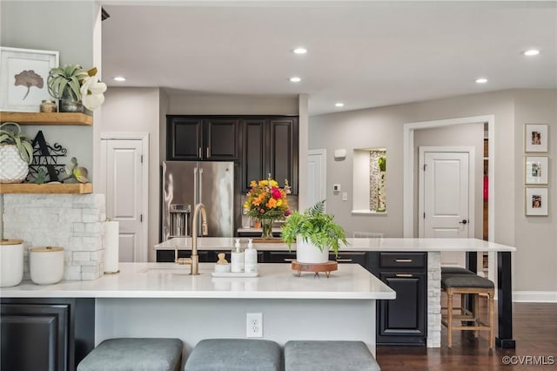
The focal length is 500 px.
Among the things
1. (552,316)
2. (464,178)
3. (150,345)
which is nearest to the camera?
(150,345)

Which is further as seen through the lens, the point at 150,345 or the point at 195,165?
the point at 195,165

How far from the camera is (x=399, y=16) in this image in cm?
370

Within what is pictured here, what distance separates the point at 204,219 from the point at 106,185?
4.00m

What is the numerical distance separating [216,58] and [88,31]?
2.33 metres

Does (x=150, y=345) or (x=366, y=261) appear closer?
(x=150, y=345)

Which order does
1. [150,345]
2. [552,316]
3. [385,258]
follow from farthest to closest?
[552,316] → [385,258] → [150,345]

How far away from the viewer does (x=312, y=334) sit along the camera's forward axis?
99.9 inches

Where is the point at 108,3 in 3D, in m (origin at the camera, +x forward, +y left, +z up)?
(2.75, 0.93, 1.00)

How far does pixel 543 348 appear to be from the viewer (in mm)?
4281

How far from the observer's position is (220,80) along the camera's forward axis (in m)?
5.82

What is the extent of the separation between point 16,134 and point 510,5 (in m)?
2.73

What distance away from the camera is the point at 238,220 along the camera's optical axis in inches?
264

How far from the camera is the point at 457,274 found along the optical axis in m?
4.50

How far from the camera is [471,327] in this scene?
427 cm

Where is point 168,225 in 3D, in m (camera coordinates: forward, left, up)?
(6.22, 1.37, -0.50)

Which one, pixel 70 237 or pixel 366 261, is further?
pixel 366 261

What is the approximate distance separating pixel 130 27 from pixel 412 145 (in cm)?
484

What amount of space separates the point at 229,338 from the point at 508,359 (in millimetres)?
2628

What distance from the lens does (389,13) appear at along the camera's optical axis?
11.9 feet

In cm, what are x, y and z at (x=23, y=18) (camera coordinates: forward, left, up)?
(262, 133, 87)

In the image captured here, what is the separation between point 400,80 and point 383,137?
197 centimetres

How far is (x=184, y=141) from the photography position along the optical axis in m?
6.57
